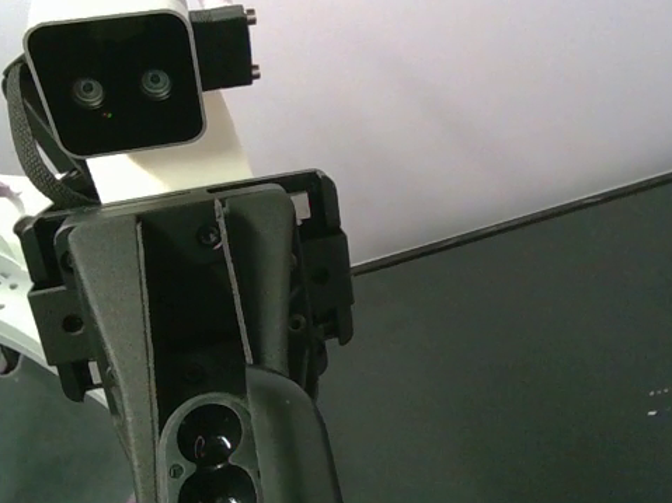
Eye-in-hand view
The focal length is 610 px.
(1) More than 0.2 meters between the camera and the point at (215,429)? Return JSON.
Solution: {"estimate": false}
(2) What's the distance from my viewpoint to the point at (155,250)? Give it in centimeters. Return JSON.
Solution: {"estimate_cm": 18.0}
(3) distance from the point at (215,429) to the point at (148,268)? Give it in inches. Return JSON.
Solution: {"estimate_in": 2.3}
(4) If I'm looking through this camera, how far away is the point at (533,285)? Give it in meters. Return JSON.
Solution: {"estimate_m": 0.660}
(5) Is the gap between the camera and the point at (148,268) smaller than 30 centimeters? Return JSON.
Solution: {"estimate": true}
